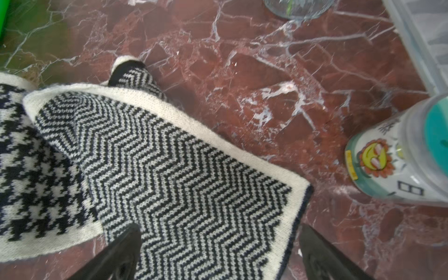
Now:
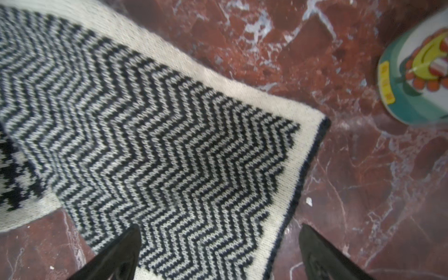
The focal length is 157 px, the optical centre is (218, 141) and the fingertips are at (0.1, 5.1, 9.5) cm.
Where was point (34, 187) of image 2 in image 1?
[79, 216]
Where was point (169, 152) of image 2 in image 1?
[195, 199]
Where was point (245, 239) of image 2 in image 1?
out of view
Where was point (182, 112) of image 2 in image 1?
[208, 171]
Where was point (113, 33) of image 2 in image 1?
[174, 120]
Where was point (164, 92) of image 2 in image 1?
[198, 157]
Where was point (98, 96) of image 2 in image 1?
[156, 157]
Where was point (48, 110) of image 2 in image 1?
[117, 161]
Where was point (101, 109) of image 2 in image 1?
[155, 165]
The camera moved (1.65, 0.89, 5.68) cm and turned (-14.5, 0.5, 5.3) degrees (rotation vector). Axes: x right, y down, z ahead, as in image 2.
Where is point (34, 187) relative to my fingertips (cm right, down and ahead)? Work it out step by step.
In image 1: (79, 216)
Lens distortion: small
Corrected for the turn = (79, 216) rotated by (14.5, -0.5, -5.3) degrees = (94, 183)
Shift in x = 94 - 34 = 60 px
Pixels from centre = 94 - 218 = -124 px
Depth = (focal length · move right - pixels from centre · move ahead) / shift = (157 · 1.65 - (-124) · 5.68) / 60 = (259.05 - (-704.32)) / 60 = 963.37 / 60 = 16.1 cm
Right of the camera ≈ -18.9 cm
Down from the camera ≈ 4.4 cm
Offset = (right, down, depth) - fingertips = (-18.9, 4.4, 16.1) - (0.1, 5.1, 9.5) = (-19.0, -0.7, 6.6) cm
Between the fingers? no
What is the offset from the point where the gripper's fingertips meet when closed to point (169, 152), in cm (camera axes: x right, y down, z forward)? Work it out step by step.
In image 1: (195, 199)
Lens distortion: small
Corrected for the turn = (195, 199) rotated by (14.5, -0.5, -5.3) degrees = (198, 159)
Shift in x = 198 - 169 = 29 px
Pixels from centre = 198 - 218 = -20 px
Depth = (focal length · move right - pixels from centre · move ahead) / shift = (157 · 1.65 - (-20) · 5.68) / 29 = (259.05 - (-113.6)) / 29 = 372.65 / 29 = 12.8 cm
Right of the camera = (x - centre x) · depth / focal length = (169 - 218) · 12.8 / 157 = -4.0 cm
Down from the camera = (y - centre y) · depth / focal length = (152 - 141) · 12.8 / 157 = 0.9 cm
Offset = (right, down, depth) - fingertips = (-4.0, 0.9, 12.8) - (0.1, 5.1, 9.5) = (-4.1, -4.2, 3.3) cm
Between the fingers? no
